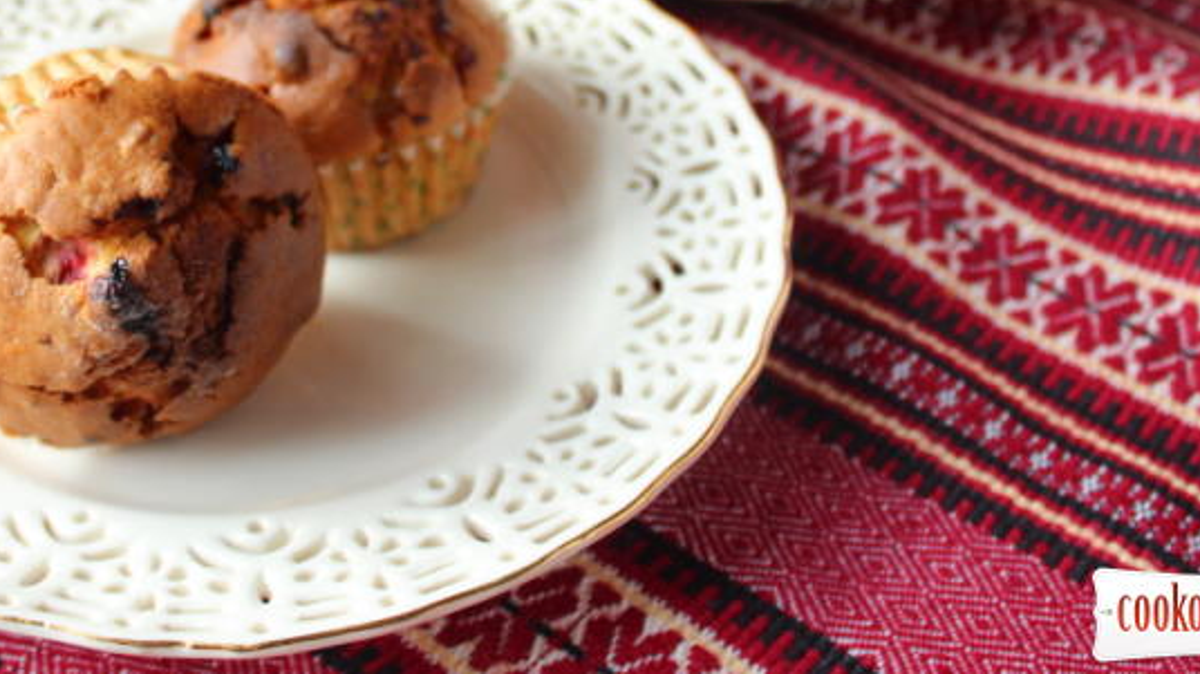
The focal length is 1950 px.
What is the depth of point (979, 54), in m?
0.434
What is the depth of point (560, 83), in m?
0.400
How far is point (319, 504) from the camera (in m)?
0.321
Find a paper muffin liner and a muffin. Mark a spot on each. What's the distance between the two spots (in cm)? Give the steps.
Paper muffin liner: at (406, 182), depth ≈ 36.4 cm
Muffin: at (117, 247), depth ≈ 30.8 cm
Offset across the image ≈ 4.3 cm
Depth offset = 36.4 - 30.8 = 5.6 cm
Straight-line distance = sqrt(offset across the image^2 + depth offset^2) = sqrt(4.3^2 + 5.6^2) = 7.1 cm
